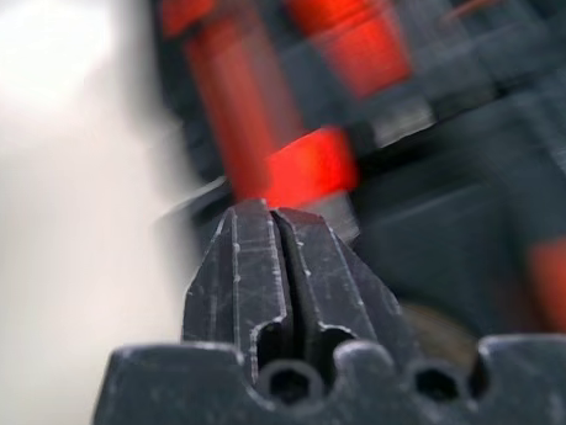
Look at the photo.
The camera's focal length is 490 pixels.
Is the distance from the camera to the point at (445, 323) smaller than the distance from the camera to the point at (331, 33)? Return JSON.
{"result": true}
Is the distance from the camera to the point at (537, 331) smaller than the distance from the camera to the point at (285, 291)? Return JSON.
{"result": false}
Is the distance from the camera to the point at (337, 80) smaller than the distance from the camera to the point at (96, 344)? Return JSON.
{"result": true}
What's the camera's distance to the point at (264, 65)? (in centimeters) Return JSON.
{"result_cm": 13.5}
